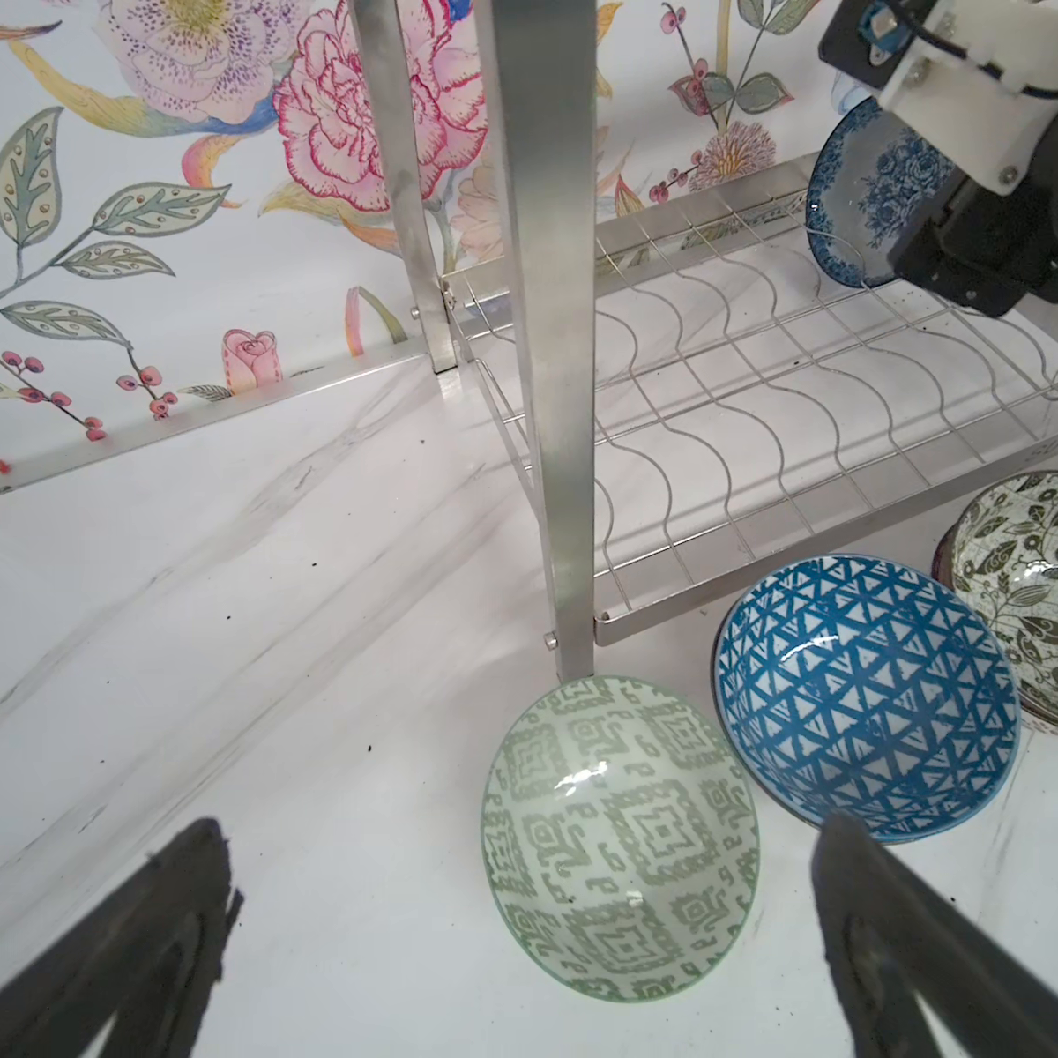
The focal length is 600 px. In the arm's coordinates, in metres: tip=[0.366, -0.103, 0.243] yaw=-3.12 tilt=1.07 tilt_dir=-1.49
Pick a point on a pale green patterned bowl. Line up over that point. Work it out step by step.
Pale green patterned bowl: at (622, 831)
Spot straight below the gripper: (563, 917)
Error right in the image ≈ 0.031 m
Error up in the image ≈ 0.034 m
Image right, in the arm's axes = (cos(yaw), sin(yaw)) = (cos(-3.12), sin(-3.12)) = (-1.000, -0.022)
Image up, in the arm's axes = (-sin(yaw), cos(yaw)) = (0.022, -1.000)
Move = error right × image right + error up × image up = 0.031 × (-1.000, -0.022) + 0.034 × (0.022, -1.000) = (-0.030, -0.035) m
Target = tip + move = (0.366, -0.103) + (-0.030, -0.035) = (0.336, -0.138) m
Distance to move = √((-0.030)² + (-0.035)²) = 0.046 m
Lined up already (within 0.02 m)? 0.046 ≥ 0.02, so no
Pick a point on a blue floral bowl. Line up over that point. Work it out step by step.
Blue floral bowl: at (862, 677)
Spot straight below the gripper: (563, 917)
Error right in the image ≈ 0.158 m
Error up in the image ≈ 0.096 m
Image right, in the arm's axes = (cos(yaw), sin(yaw)) = (cos(-3.12), sin(-3.12)) = (-1.000, -0.022)
Image up, in the arm's axes = (-sin(yaw), cos(yaw)) = (0.022, -1.000)
Move = error right × image right + error up × image up = 0.158 × (-1.000, -0.022) + 0.096 × (0.022, -1.000) = (-0.156, -0.099) m
Target = tip + move = (0.366, -0.103) + (-0.156, -0.099) = (0.210, -0.202) m
Distance to move = √((-0.156)² + (-0.099)²) = 0.185 m
Lined up already (within 0.02 m)? 0.185 ≥ 0.02, so no
